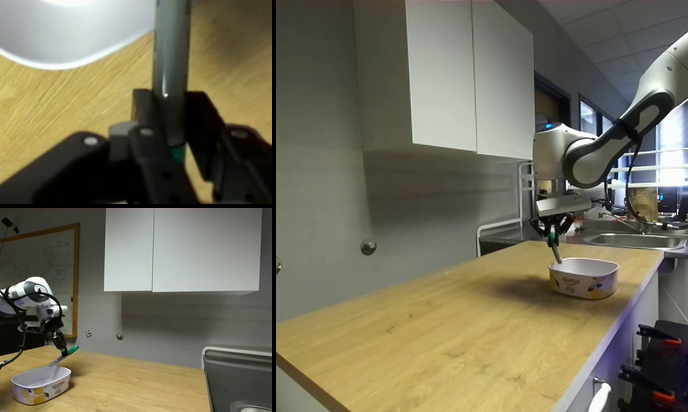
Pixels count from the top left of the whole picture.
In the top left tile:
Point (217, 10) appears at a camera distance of 27 cm.
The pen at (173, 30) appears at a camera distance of 16 cm.
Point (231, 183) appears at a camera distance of 12 cm.
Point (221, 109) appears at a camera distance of 34 cm.
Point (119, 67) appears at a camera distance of 31 cm.
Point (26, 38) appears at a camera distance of 23 cm.
